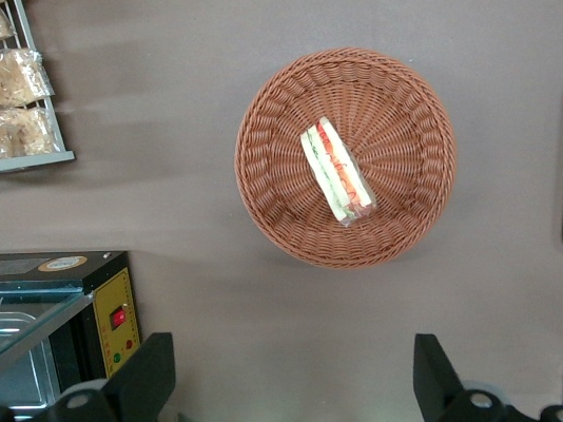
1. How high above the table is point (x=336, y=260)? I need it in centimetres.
Its height is 5.2 cm.
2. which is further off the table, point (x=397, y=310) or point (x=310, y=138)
It's point (x=310, y=138).
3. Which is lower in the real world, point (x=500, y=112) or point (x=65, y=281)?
It's point (x=500, y=112).
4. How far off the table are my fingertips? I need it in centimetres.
I'd estimate 45.3 cm.
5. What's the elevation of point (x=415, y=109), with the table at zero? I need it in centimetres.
It's 3.1 cm up.
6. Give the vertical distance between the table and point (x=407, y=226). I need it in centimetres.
Its height is 3.7 cm.
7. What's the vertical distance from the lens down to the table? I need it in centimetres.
The camera is at 60.0 cm.
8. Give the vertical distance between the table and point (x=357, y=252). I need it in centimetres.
It's 4.1 cm up.
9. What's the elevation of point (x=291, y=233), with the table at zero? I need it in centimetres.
Its height is 3.8 cm.
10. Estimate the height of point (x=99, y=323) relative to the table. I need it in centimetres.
It's 10.7 cm up.
